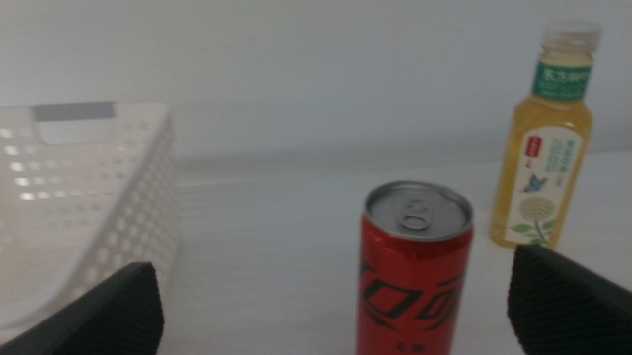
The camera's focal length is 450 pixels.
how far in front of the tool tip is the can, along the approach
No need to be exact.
3 inches.
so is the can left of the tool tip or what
No.
